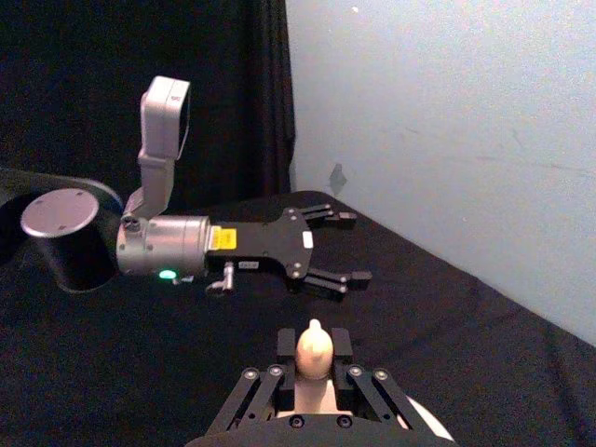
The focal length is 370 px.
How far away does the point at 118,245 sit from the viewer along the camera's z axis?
0.307m

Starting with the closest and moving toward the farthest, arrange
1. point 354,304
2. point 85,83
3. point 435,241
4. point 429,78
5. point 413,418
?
point 413,418
point 354,304
point 429,78
point 435,241
point 85,83

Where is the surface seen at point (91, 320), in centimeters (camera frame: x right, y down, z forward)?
(-24.7, 11.7, 44.0)

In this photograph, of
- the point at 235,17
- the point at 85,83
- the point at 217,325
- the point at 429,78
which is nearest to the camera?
the point at 217,325

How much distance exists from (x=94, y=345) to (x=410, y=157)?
0.516 meters

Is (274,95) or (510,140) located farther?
(274,95)

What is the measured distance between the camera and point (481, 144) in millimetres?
476

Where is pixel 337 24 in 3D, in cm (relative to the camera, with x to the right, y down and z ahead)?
(8.0, -38.1, 69.7)

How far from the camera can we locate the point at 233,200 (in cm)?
99.2

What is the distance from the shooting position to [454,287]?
1.642ft

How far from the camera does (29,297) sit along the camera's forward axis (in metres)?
0.476

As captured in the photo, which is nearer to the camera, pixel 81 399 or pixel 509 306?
pixel 81 399

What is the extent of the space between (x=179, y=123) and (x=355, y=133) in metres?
0.541

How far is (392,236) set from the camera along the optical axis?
2.134ft

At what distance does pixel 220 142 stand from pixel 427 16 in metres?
0.563

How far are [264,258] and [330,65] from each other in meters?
0.557

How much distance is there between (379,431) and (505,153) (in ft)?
1.476

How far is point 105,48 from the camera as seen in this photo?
0.746 metres

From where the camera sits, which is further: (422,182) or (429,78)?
(422,182)

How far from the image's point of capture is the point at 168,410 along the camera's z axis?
329 mm

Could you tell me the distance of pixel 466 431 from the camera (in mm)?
308

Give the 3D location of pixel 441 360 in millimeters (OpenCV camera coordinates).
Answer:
(154, 145, 384)

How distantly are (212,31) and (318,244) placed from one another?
0.561 meters
